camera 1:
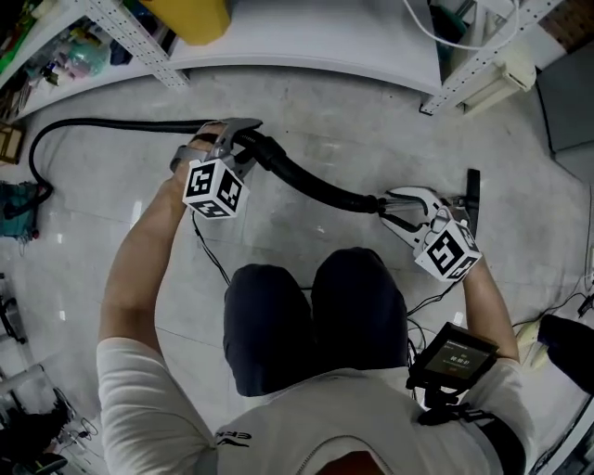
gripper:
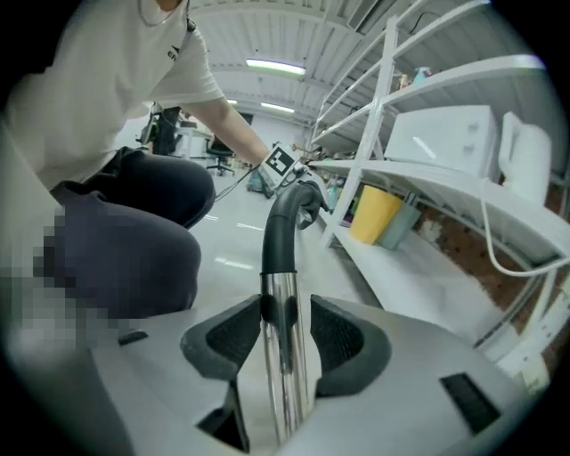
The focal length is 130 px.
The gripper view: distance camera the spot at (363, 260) 54.0 cm
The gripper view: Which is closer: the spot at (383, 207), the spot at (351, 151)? The spot at (383, 207)
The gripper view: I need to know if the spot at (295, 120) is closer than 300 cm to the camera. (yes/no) No
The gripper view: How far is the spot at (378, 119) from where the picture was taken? 54.5 cm
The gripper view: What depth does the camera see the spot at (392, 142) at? 46.8 cm
